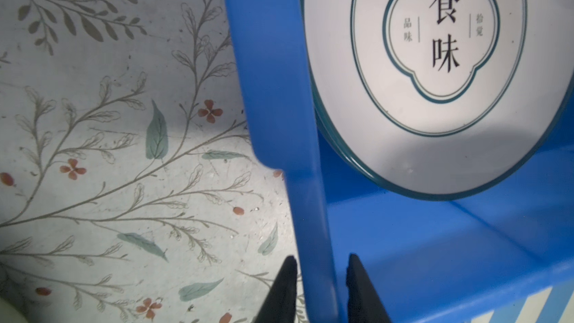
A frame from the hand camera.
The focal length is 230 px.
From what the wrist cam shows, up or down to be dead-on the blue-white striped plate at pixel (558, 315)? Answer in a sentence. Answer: That's a move down.
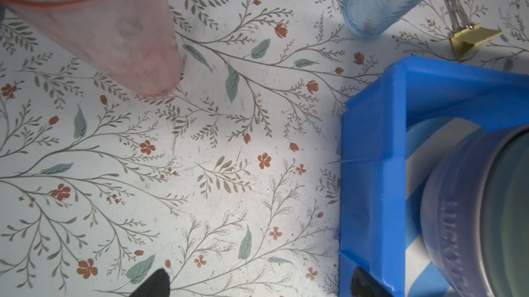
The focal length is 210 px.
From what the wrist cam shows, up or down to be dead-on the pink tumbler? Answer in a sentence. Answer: That's a move up.
